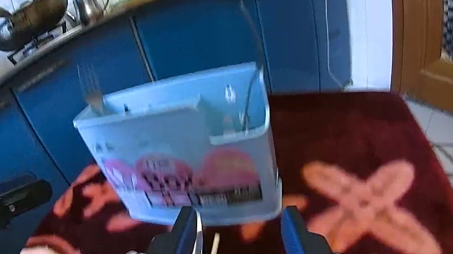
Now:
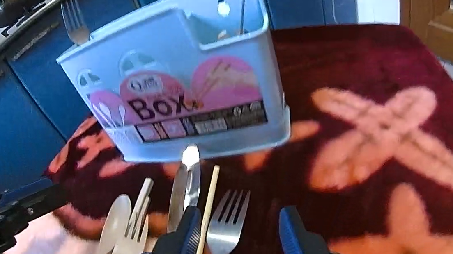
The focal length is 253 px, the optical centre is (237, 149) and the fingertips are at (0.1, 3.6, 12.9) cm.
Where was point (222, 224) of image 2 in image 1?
out of view
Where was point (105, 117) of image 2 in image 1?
[117, 181]
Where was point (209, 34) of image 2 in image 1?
[216, 119]
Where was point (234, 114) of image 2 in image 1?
[235, 192]
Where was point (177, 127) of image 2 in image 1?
[183, 198]
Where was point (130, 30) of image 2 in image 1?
[149, 118]
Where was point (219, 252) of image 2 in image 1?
out of view
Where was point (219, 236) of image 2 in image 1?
out of view
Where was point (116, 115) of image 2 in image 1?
[128, 181]
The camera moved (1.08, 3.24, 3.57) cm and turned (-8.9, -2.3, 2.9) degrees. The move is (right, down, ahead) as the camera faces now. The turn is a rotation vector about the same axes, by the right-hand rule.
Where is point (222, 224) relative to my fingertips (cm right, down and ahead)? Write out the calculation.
Same point in image 1: out of view, so can't triangulate
Depth by eye ~ 17.1 cm
Right of the camera ~ -1.0 cm
Down from the camera ~ 5.3 cm
Offset = (right, down, depth) - fingertips = (-1.0, 5.3, 17.1) - (0.1, 3.6, 12.9) = (-1.1, 1.7, 4.2) cm
Would closing now pinch that exact spot? no
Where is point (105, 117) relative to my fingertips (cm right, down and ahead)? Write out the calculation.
Same point in image 1: (117, 181)
Lens distortion: too large to triangulate
Depth by eye ~ 22.3 cm
Right of the camera ~ -13.0 cm
Down from the camera ~ -3.1 cm
Offset = (right, down, depth) - fingertips = (-13.0, -3.1, 22.3) - (0.1, 3.6, 12.9) = (-13.1, -6.7, 9.4) cm
Would closing now pinch that exact spot? no
